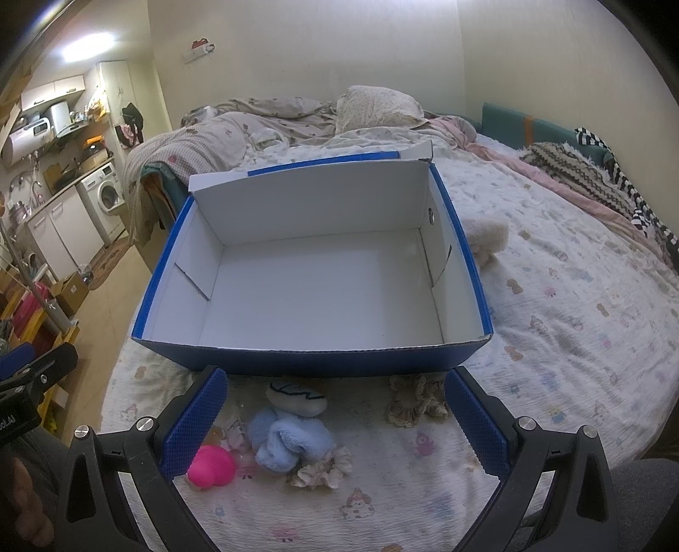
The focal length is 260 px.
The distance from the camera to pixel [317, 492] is 0.19 metres.
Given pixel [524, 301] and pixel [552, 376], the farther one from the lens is pixel [524, 301].
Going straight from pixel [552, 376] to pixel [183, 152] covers 0.86 metres.
